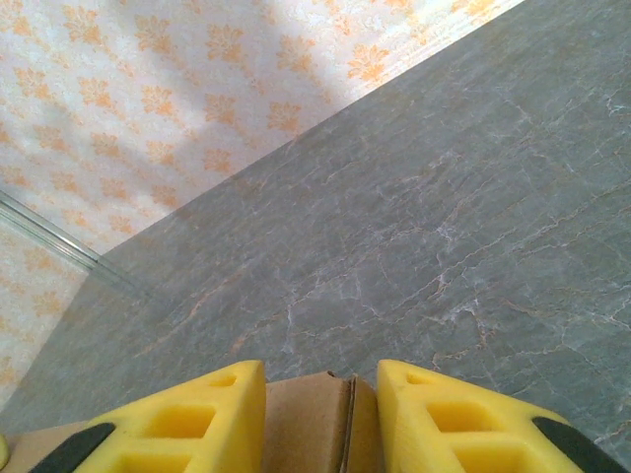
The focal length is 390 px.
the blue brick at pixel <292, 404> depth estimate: not in frame
the spot at pixel <303, 303>–the spot at pixel <350, 122> distance: 27 centimetres
pixel of the box: <301, 407>
depth of the spot at pixel <156, 350>: 44 centimetres
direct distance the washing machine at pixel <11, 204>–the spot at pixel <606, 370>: can't see any washing machine
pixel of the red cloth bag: no red cloth bag in view
